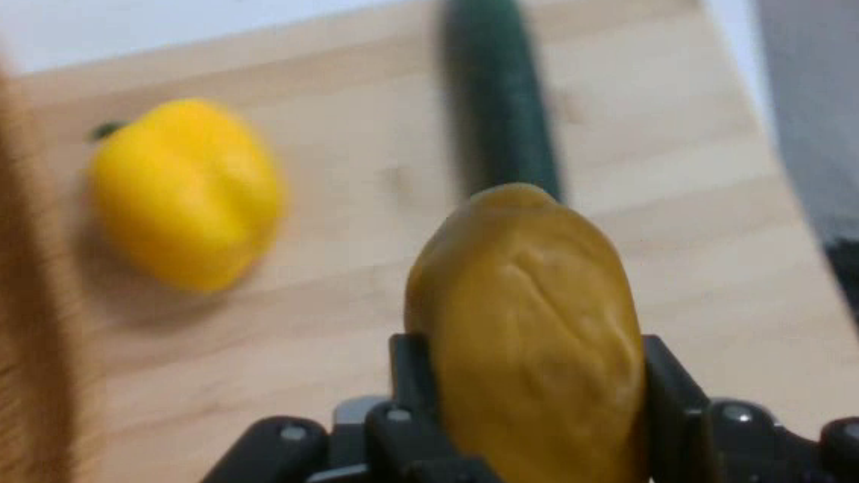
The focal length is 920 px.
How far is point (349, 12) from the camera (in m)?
0.482
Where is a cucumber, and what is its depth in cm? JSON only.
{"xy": [503, 126], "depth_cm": 42.5}
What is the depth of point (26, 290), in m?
0.409
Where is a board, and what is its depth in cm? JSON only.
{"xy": [671, 164], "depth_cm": 45.9}
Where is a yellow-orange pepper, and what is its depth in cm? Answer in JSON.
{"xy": [185, 183], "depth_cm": 37.8}
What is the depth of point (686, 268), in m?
0.442
